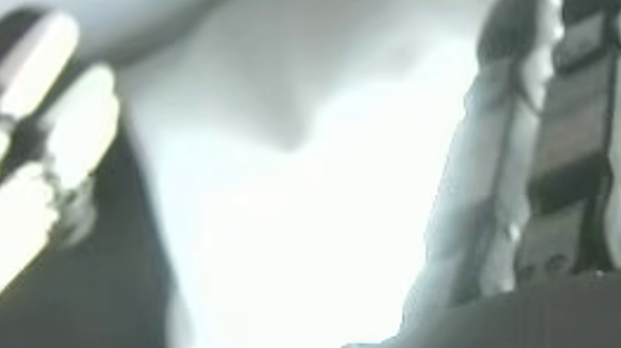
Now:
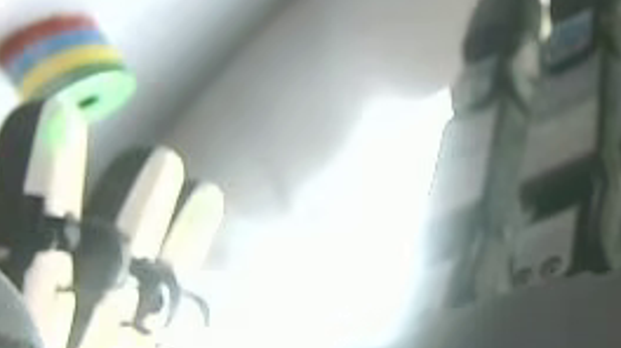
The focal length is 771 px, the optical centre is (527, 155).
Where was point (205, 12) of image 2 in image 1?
out of view
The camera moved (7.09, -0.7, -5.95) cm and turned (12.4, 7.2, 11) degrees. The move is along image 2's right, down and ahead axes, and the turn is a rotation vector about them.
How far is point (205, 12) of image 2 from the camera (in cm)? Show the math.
In image 1: out of view, so can't triangulate
Depth ≈ 41.9 cm
